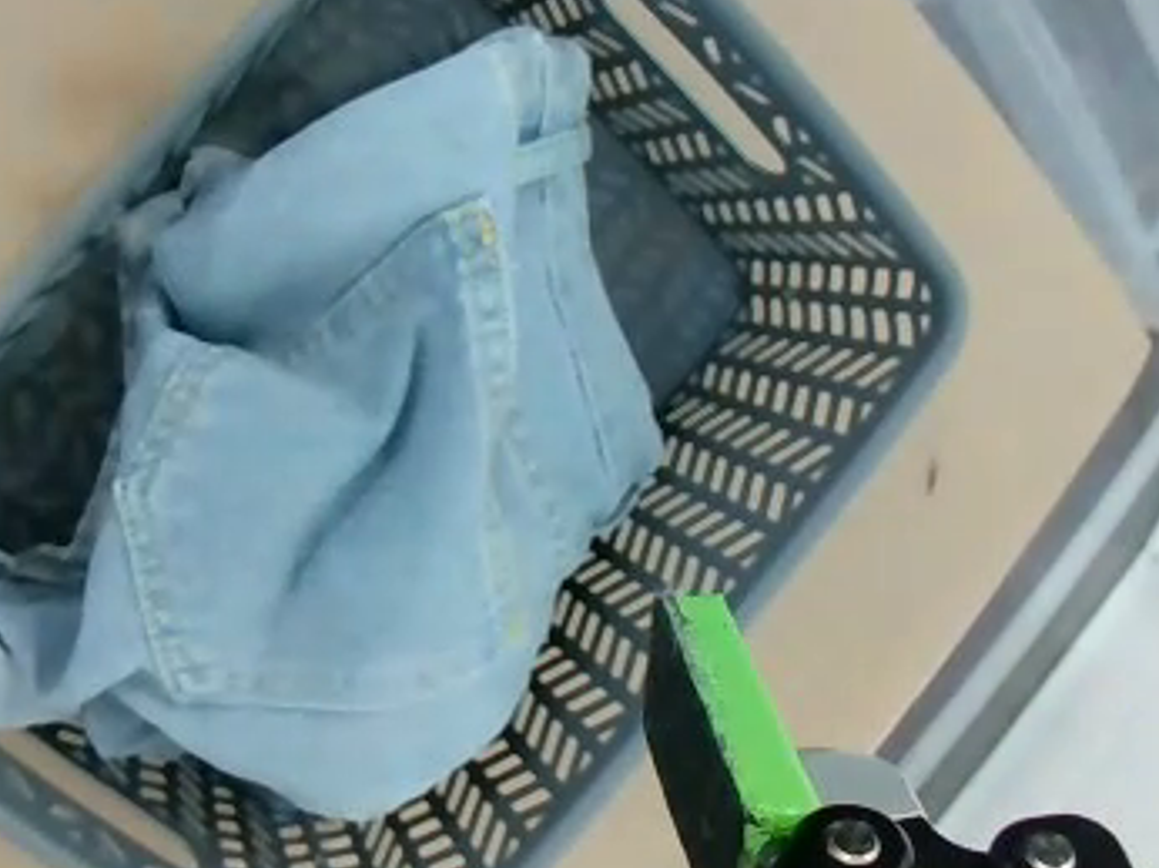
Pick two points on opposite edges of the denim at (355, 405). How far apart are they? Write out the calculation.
Physical span ~ 26.0 cm
Edge pixels: (133, 754), (582, 51)
Span in pixels = sqrt((582 - 133)**2 + (754 - 51)**2) = 834 px
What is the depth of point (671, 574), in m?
0.38
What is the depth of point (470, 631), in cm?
31.4
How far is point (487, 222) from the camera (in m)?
0.30
